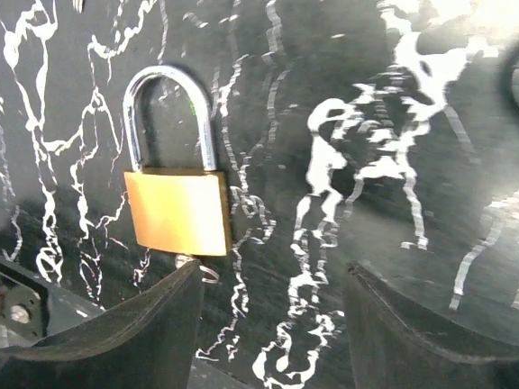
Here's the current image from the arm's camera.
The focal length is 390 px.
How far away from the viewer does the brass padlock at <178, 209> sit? 23.2 cm.
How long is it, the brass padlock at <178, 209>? 11.0 cm.
